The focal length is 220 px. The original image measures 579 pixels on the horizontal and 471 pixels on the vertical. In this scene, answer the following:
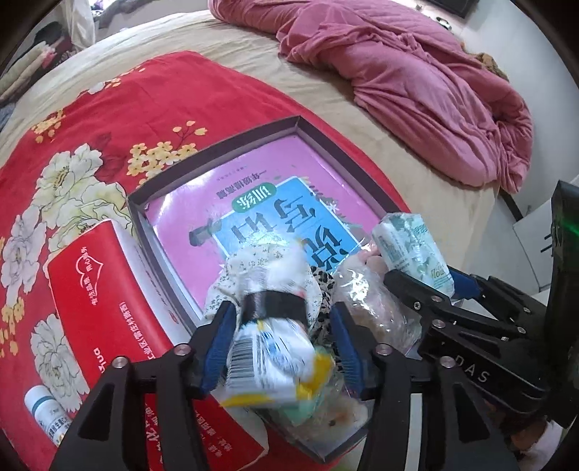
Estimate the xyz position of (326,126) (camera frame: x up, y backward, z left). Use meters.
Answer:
(0.176, -0.287, -0.059)

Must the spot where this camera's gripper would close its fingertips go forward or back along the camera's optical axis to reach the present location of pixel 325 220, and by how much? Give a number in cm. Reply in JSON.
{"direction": "forward", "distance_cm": 9.9}

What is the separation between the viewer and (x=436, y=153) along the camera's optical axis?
0.963 feet

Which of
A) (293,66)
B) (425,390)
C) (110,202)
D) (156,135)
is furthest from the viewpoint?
(293,66)

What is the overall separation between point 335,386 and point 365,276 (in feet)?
0.279

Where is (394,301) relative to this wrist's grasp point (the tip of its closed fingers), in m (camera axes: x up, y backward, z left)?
(-0.001, -0.003, -0.072)

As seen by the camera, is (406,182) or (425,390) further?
(406,182)

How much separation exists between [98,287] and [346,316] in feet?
0.461

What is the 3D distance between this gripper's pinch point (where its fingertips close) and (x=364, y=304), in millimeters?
49

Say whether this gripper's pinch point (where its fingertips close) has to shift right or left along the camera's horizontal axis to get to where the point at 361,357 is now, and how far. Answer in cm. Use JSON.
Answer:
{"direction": "right", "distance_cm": 2.9}

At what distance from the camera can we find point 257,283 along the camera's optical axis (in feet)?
0.421

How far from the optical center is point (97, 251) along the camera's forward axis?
10.4 centimetres

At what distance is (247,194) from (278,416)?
20.7cm

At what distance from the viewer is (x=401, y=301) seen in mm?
128

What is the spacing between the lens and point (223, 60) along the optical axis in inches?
14.75

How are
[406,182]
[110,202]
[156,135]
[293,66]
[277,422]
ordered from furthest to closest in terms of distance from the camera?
[293,66]
[406,182]
[156,135]
[110,202]
[277,422]

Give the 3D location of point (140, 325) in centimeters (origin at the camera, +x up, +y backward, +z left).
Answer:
(-4.2, -9.8, 7.9)

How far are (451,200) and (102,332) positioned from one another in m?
0.464

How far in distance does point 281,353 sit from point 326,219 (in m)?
0.162

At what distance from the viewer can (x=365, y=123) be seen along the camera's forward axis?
1.074 feet

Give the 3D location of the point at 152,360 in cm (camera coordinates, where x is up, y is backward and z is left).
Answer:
(-4.5, -7.0, 5.4)

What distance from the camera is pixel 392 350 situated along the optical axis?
0.241ft

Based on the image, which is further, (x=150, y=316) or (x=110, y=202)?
(x=110, y=202)

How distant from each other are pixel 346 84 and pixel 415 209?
33.0cm

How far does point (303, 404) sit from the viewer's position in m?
0.099

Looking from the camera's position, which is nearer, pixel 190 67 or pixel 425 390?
pixel 425 390

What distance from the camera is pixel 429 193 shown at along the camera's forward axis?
0.964 ft
